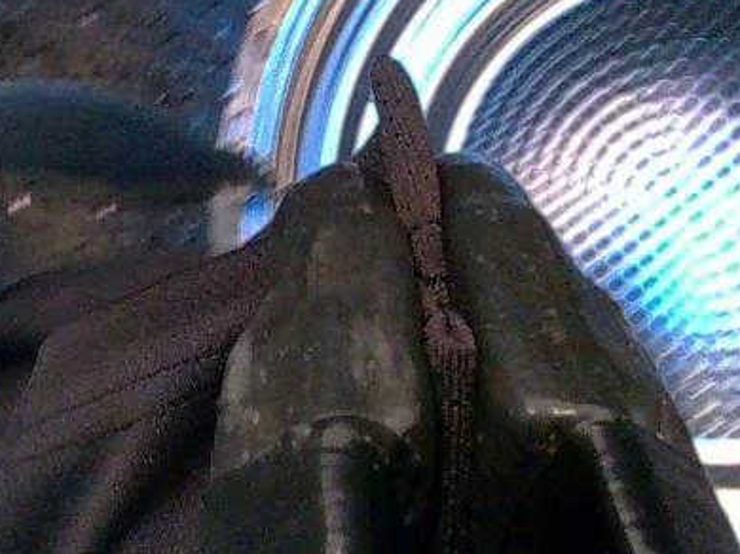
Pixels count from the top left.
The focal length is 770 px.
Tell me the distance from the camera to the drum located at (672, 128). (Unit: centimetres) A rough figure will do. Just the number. 52
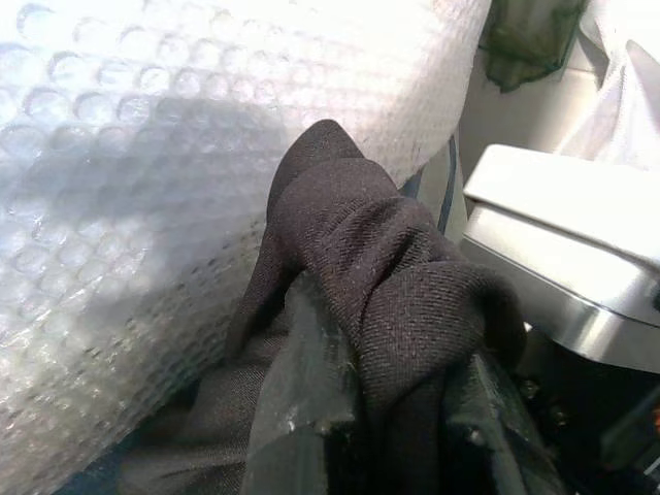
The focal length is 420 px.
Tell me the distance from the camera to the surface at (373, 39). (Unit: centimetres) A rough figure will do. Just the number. 16
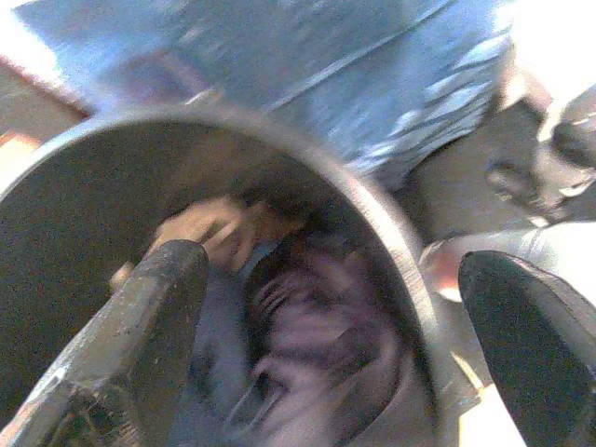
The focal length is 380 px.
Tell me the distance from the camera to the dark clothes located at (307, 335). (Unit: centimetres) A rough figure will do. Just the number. 24
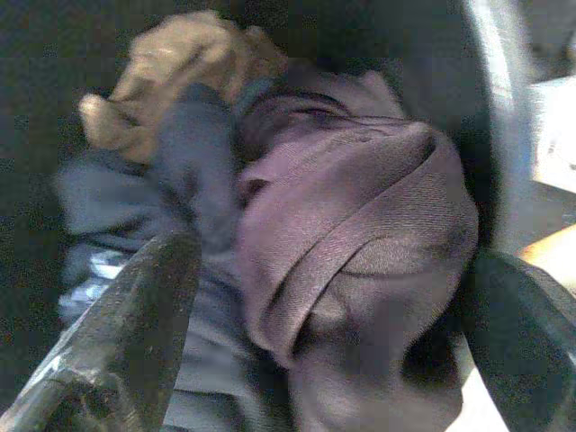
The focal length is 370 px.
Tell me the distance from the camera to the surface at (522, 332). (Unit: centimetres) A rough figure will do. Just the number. 7
